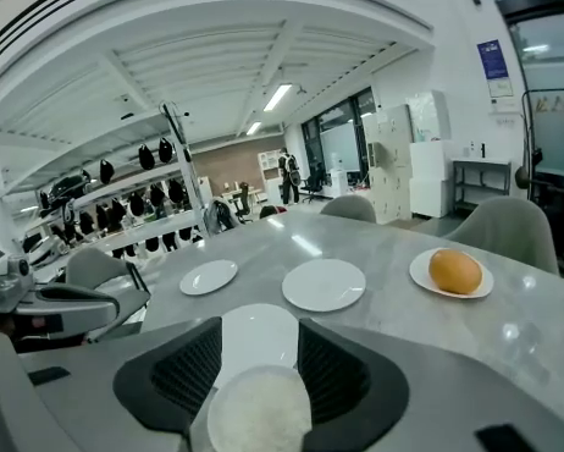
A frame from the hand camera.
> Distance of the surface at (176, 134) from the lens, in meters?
1.07
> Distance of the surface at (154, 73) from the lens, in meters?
1.65
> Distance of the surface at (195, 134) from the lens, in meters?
4.23
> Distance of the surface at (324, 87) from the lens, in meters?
3.74
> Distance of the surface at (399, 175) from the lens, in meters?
2.66
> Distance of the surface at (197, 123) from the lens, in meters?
3.97
